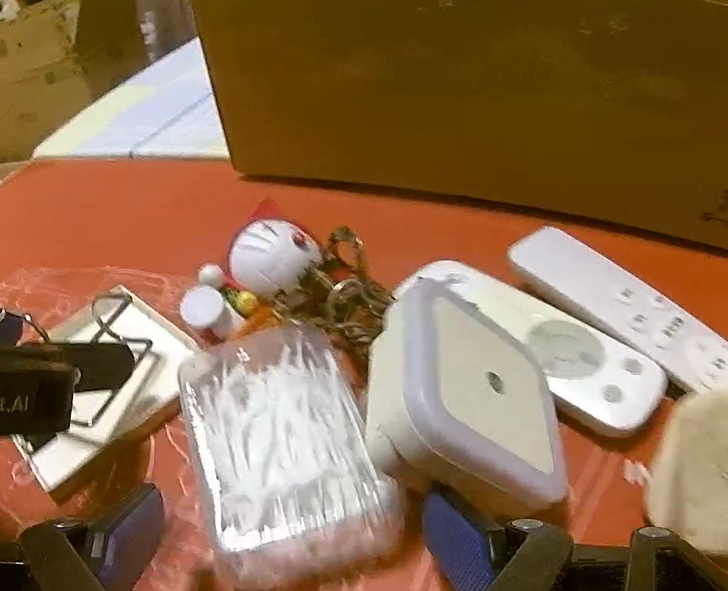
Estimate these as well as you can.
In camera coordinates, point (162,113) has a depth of 48.9 centimeters.
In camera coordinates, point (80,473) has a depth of 19.3 centimeters.
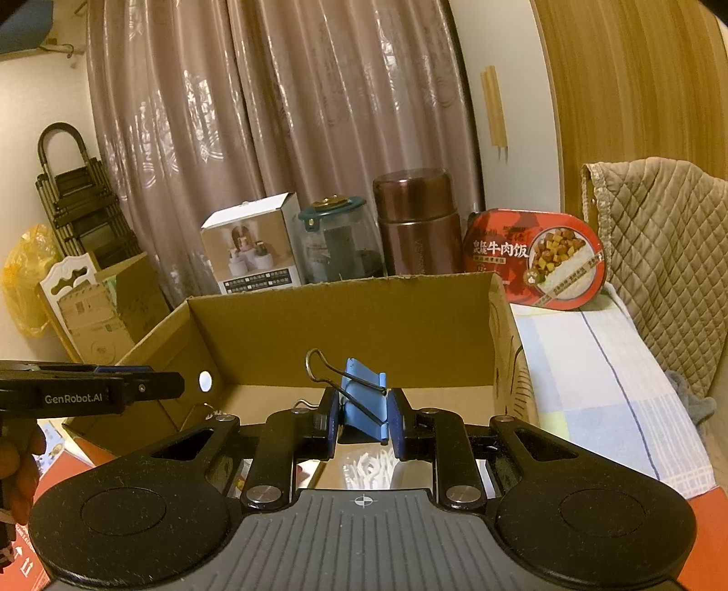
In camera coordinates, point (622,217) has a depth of 40.1 centimeters.
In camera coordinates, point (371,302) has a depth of 30.8 centimeters.
